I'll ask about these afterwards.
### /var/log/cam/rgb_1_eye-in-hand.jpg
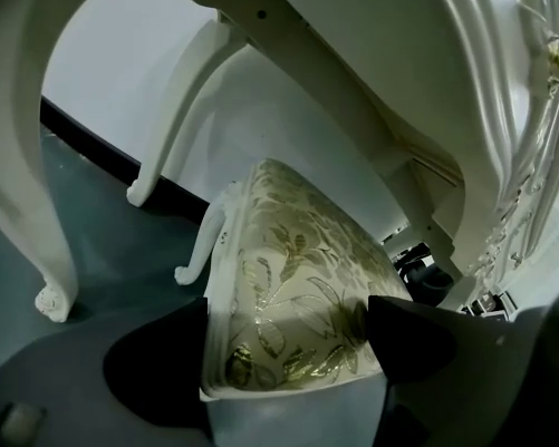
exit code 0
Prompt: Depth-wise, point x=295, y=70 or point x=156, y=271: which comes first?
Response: Point x=295, y=70

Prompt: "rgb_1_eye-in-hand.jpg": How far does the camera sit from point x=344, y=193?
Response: 54.7 cm

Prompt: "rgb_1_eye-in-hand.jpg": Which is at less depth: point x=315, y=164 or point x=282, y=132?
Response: Point x=282, y=132

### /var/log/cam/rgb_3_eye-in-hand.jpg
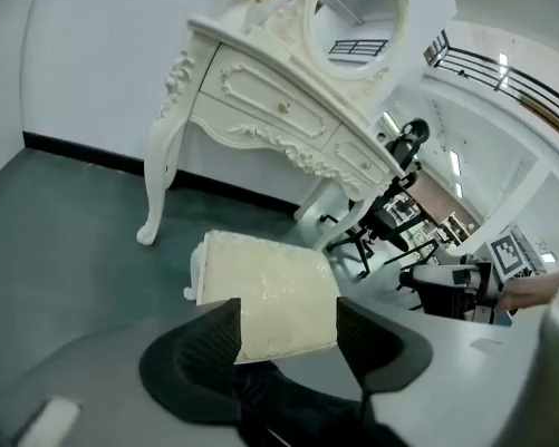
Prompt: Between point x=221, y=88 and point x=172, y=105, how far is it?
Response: 12.5 cm

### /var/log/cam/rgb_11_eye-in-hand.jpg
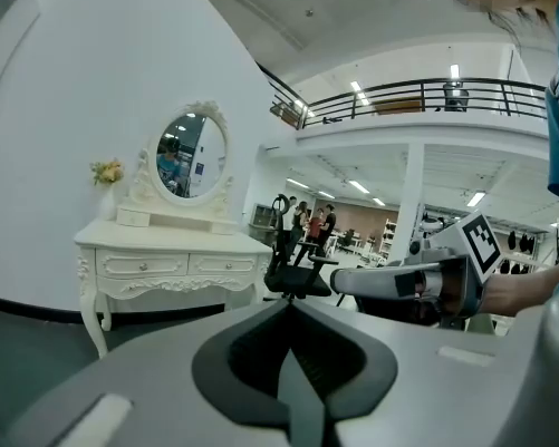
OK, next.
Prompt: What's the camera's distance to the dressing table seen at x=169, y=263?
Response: 66.6 cm

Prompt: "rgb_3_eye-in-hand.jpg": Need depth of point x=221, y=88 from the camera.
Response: 31.5 cm

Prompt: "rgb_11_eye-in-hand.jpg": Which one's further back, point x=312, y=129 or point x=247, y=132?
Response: Point x=312, y=129

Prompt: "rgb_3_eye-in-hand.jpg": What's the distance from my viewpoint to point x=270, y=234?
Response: 109.6 cm

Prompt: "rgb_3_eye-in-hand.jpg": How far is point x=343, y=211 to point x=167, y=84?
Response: 207.3 cm

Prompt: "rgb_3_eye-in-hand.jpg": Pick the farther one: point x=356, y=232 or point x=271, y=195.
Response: Point x=356, y=232

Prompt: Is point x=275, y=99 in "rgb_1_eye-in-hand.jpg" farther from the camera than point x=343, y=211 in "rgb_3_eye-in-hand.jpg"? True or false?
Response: False

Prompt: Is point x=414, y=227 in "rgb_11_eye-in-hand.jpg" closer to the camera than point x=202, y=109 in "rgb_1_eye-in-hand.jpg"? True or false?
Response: False

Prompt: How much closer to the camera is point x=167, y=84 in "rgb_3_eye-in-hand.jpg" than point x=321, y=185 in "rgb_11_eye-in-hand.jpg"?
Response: 468.9 cm

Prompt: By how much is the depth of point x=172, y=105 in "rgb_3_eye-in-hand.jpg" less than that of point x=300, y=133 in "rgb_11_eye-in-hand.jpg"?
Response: 303.9 cm

